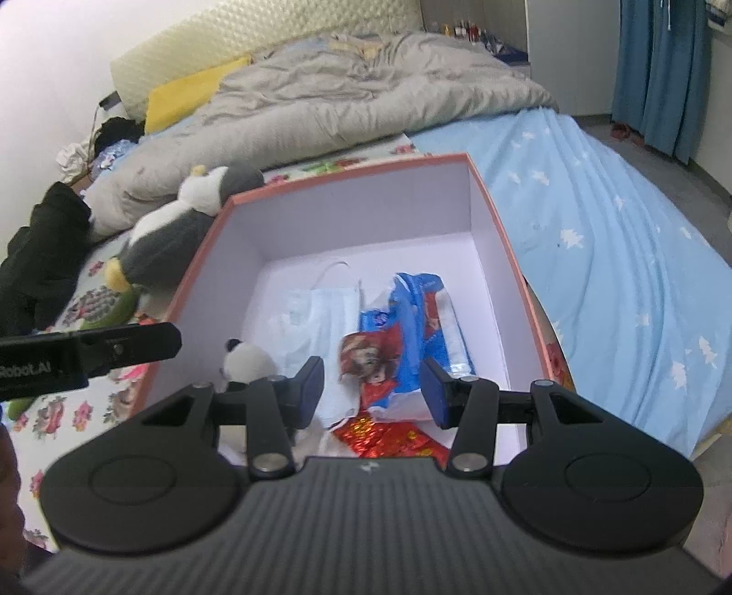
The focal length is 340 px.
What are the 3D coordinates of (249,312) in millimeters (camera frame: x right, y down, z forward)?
(-161, 39, 424)

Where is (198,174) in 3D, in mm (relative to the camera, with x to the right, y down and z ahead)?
(-292, -183, 498)

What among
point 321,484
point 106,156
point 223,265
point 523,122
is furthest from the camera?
point 106,156

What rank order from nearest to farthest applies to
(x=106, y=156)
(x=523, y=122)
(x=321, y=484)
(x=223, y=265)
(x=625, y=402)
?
1. (x=321, y=484)
2. (x=625, y=402)
3. (x=223, y=265)
4. (x=523, y=122)
5. (x=106, y=156)

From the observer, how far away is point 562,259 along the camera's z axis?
1.232 ft

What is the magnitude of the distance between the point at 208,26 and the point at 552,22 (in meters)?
1.838

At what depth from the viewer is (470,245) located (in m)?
0.421

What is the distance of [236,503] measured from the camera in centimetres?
4.4

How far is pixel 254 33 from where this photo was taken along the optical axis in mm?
1393

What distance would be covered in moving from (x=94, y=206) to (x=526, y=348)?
1.022 meters

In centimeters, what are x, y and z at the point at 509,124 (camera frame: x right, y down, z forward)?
(29.9, -34.3, 63.7)

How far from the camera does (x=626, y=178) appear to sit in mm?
453

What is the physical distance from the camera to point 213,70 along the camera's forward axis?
1427mm

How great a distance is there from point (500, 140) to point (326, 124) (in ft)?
1.146

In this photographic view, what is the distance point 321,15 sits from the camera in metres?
1.382

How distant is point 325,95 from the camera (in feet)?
2.495

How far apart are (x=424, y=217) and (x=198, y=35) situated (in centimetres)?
186.5

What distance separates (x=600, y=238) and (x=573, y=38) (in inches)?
67.86

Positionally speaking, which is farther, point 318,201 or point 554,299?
point 318,201

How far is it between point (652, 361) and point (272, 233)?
0.481 metres

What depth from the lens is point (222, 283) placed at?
0.375 meters

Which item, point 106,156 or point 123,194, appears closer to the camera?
point 123,194
